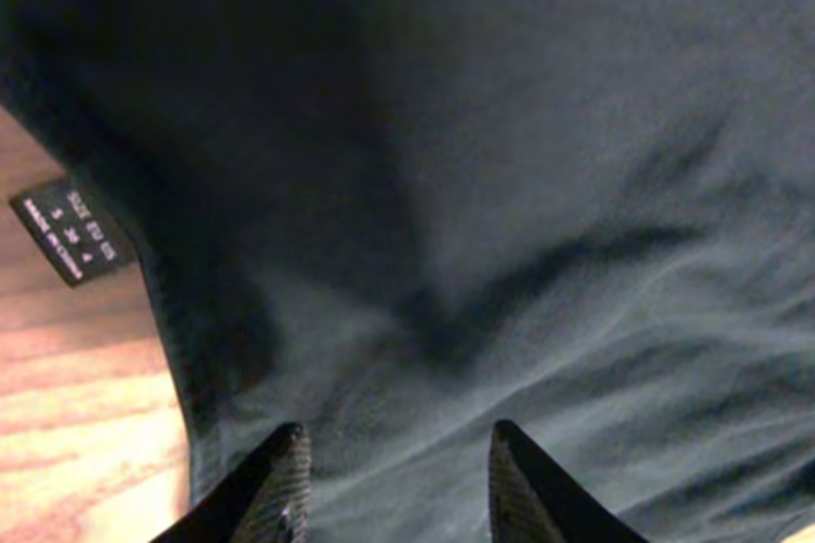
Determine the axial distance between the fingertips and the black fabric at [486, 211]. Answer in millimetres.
34 millimetres
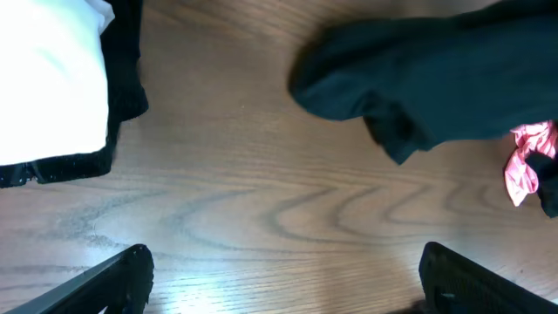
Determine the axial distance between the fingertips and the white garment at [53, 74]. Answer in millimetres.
117 millimetres
